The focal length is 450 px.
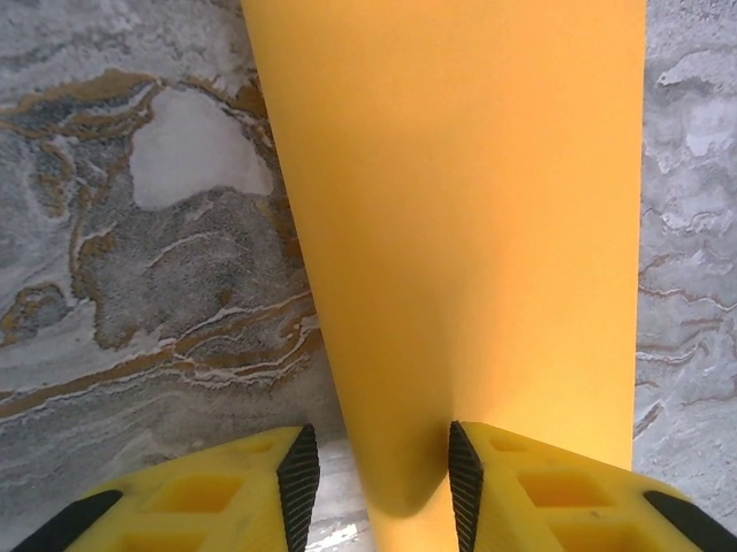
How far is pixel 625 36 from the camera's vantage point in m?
0.100

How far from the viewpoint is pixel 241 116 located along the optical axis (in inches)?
2.87

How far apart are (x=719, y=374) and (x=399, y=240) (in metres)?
0.141

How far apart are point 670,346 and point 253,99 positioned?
5.50 inches

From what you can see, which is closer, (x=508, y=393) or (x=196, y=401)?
(x=196, y=401)

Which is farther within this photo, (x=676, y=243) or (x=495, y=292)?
(x=676, y=243)

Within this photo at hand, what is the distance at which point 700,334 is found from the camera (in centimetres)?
14.5

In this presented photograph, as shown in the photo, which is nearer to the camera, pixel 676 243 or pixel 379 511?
pixel 379 511

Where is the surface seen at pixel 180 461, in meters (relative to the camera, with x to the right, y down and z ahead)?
(-0.031, 0.029, 0.071)

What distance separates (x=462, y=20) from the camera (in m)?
0.082

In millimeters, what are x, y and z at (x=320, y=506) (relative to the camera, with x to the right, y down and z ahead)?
(-12, 50, 98)

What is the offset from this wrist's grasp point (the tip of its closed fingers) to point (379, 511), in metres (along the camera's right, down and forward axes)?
(0.000, 0.019, 0.011)

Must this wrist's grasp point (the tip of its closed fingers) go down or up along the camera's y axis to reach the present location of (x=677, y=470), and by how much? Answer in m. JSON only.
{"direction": "down", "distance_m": 0.035}

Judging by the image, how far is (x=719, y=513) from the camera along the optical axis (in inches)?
7.17

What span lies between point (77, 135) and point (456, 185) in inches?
2.54

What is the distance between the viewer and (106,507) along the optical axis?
0.058 m

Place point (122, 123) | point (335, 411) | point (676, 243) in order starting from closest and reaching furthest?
point (122, 123)
point (335, 411)
point (676, 243)

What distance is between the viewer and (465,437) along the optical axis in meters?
0.080

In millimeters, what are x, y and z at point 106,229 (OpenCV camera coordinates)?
(-41, -7, 69)

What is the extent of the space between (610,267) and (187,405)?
10.5 centimetres

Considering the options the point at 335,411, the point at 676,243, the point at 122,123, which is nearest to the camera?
the point at 122,123

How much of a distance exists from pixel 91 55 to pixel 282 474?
6.7cm

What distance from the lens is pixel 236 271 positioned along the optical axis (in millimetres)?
79

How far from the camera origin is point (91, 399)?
74 mm

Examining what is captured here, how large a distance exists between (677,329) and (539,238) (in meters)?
0.071

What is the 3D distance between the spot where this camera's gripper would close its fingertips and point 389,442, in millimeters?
5

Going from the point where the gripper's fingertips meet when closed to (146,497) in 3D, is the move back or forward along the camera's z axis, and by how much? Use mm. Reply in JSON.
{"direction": "back", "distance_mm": 32}
